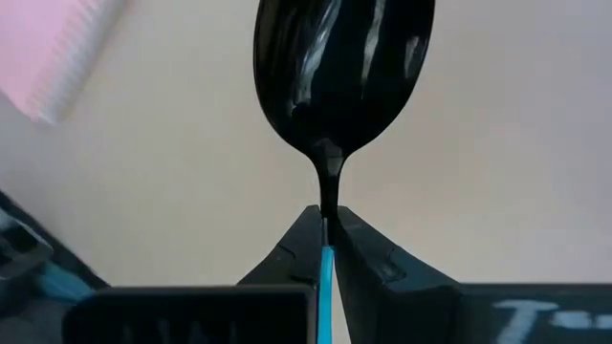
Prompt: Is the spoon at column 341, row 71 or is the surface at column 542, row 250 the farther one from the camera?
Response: The surface at column 542, row 250.

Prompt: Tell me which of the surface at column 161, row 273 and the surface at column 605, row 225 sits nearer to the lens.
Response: The surface at column 605, row 225.

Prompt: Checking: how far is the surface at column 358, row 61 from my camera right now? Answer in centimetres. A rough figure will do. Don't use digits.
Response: Eight centimetres.

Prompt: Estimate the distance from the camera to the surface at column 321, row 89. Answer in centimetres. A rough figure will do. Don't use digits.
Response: Nine centimetres.

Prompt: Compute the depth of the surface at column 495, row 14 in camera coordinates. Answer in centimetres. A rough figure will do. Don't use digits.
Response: Fourteen centimetres.

